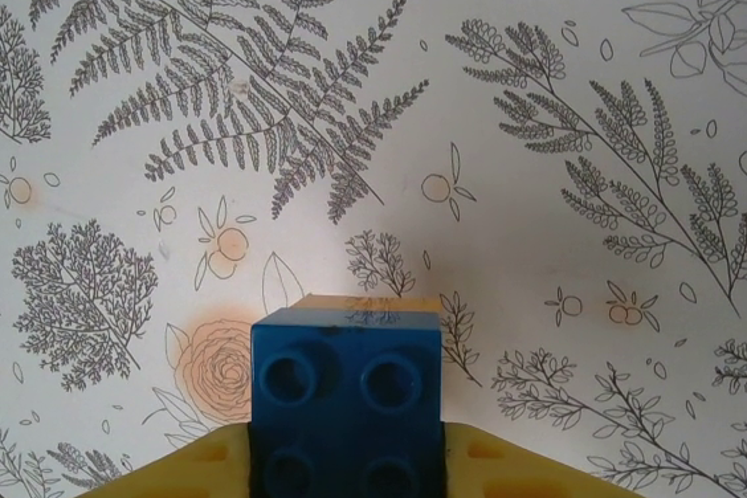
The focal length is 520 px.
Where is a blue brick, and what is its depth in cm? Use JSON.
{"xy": [347, 404], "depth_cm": 8.4}
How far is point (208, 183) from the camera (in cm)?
16.7
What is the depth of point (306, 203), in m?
0.161
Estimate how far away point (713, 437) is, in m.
0.147
